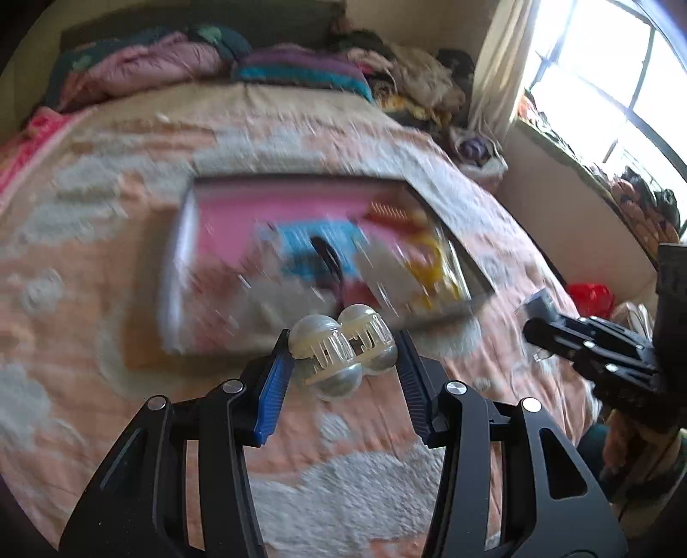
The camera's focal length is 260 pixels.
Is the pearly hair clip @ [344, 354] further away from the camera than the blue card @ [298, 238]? No
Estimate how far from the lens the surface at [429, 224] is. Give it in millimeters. 335 millimeters
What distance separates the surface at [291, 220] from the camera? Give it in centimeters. 29.9 centimeters
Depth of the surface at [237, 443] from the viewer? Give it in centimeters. 5.7 centimeters
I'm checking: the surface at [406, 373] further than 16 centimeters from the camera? No
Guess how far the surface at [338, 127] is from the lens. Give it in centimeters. 57.1 centimeters
